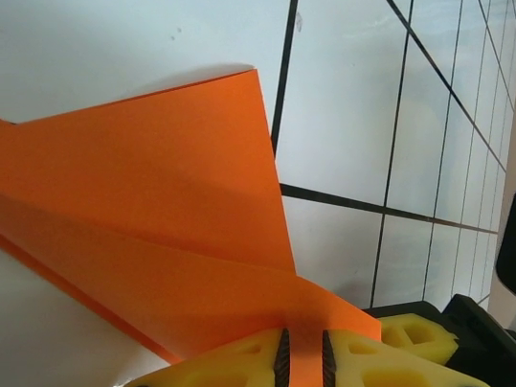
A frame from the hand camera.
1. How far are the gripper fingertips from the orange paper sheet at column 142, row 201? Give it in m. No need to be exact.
0.05 m
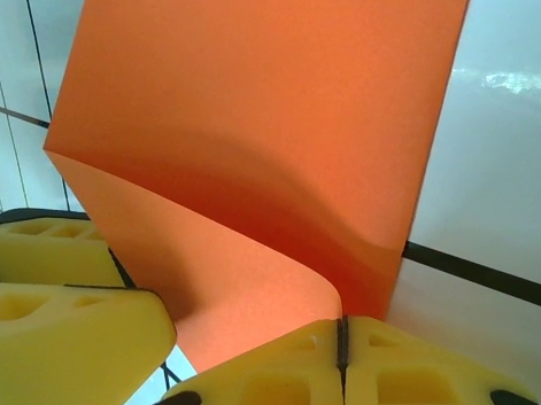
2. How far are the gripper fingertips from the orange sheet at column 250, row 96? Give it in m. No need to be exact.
0.06 m
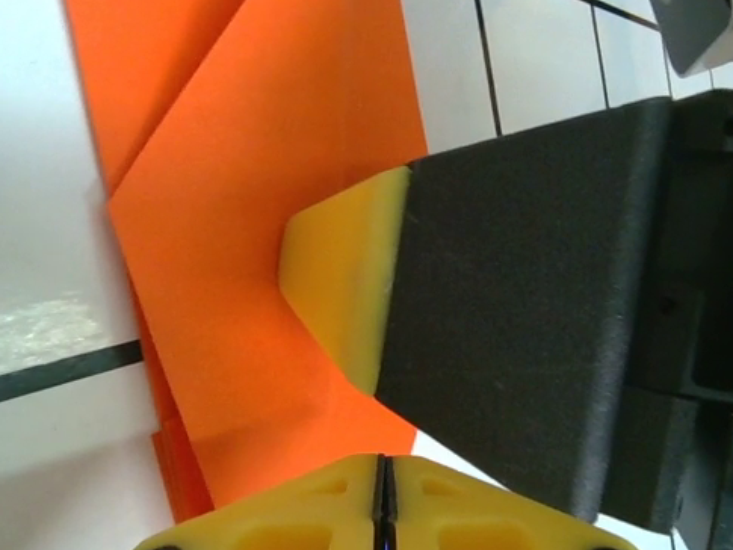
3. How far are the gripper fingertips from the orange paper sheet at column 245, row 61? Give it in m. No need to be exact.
0.09 m
